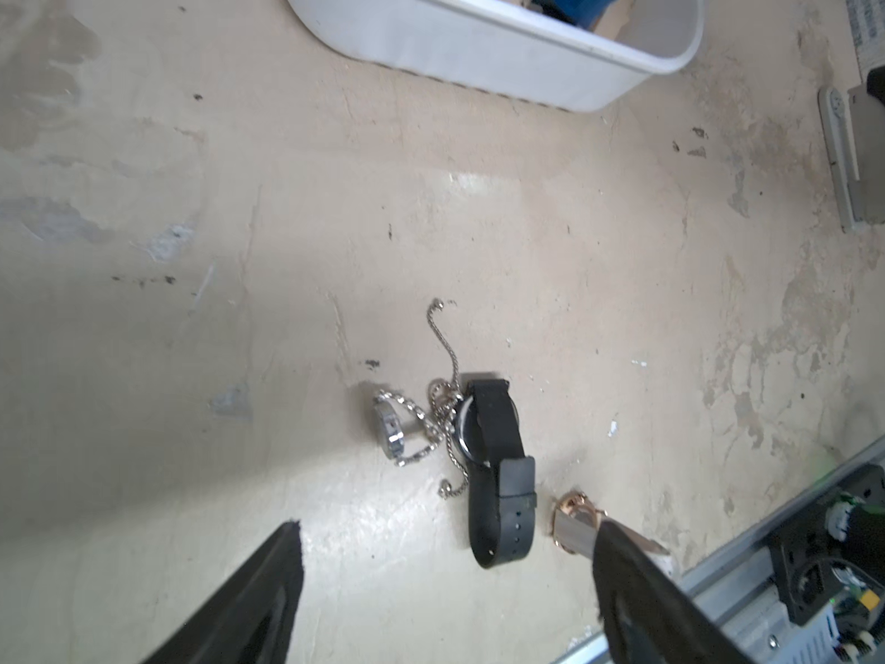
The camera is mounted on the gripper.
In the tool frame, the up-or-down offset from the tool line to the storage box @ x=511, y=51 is 11.7 cm up.
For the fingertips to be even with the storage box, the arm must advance 15.5 cm.
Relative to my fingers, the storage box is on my right.
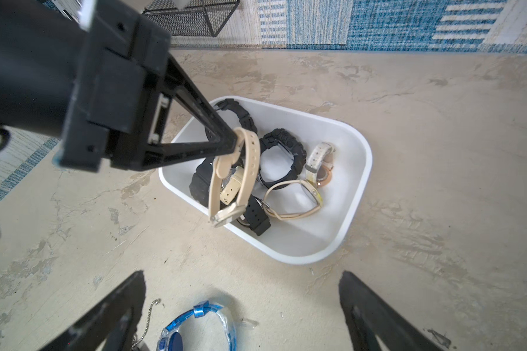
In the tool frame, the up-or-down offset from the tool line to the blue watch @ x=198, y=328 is 15.9 cm down.
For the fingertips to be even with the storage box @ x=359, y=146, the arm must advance 14.8 cm.
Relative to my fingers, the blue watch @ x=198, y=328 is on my left.
